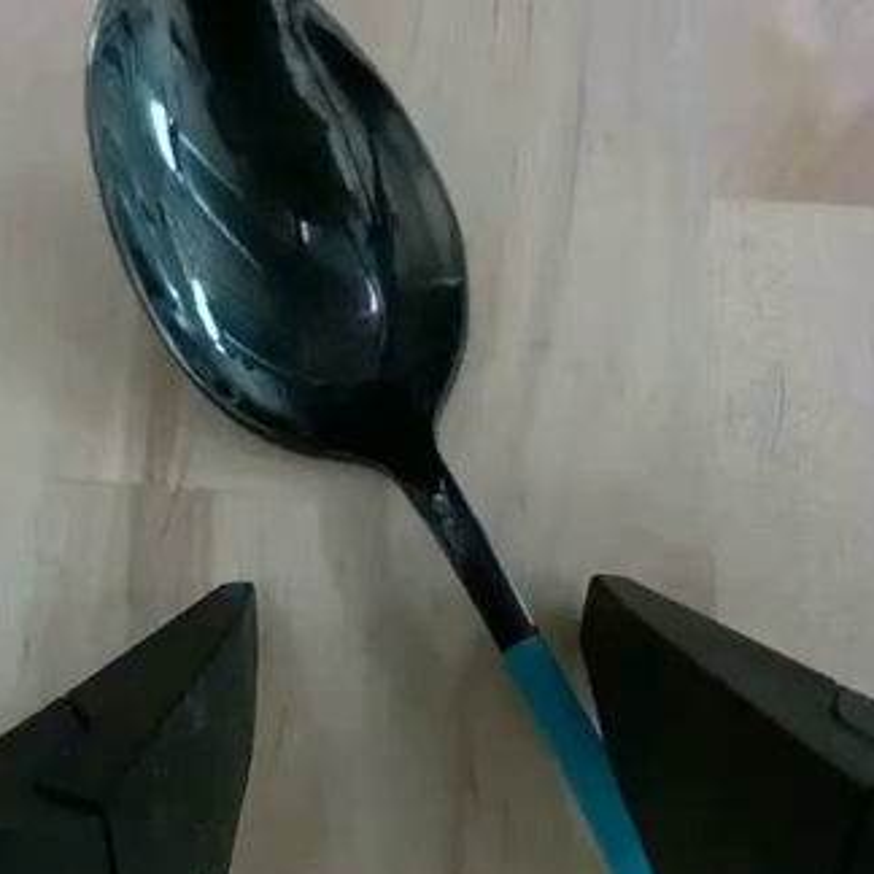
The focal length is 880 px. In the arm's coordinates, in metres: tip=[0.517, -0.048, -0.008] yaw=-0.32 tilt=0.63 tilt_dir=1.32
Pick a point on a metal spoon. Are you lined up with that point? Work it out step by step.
Metal spoon: at (281, 214)
Where the gripper would land, going straight down: (442, 630)
Offset right in the image ≈ -0.018 m
Offset up in the image ≈ 0.045 m
Image right, in the arm's axes = (cos(yaw), sin(yaw)) = (cos(-0.32), sin(-0.32)) = (0.949, -0.315)
Image up, in the arm's axes = (-sin(yaw), cos(yaw)) = (0.315, 0.949)
Move = offset right × image right + offset up × image up = -0.018 × (0.949, -0.315) + 0.045 × (0.315, 0.949) = (-0.003, 0.048) m
New position = tip + move = (0.517, -0.048) + (-0.003, 0.048) = (0.514, 0.000) m
Length of the move = √((-0.003)² + 0.048²) = 0.048 m
Lined up (within 0.02 m)? 0.048 ≥ 0.02, so no
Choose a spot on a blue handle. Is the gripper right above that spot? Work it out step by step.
Blue handle: at (538, 675)
Where the gripper would land, going straight down: (442, 630)
Offset right in the image ≈ 0.010 m
Offset up in the image ≈ -0.006 m
Image right, in the arm's axes = (cos(yaw), sin(yaw)) = (cos(-0.32), sin(-0.32)) = (0.949, -0.315)
Image up, in the arm's axes = (-sin(yaw), cos(yaw)) = (0.315, 0.949)
Move = offset right × image right + offset up × image up = 0.010 × (0.949, -0.315) + (-0.006) × (0.315, 0.949) = (0.008, -0.009) m
New position = tip + move = (0.517, -0.048) + (0.008, -0.009) = (0.525, -0.057) m
Length of the move = √(0.008² + (-0.009)²) = 0.012 m
Lined up (within 0.02 m)? 0.012 < 0.02, so yes
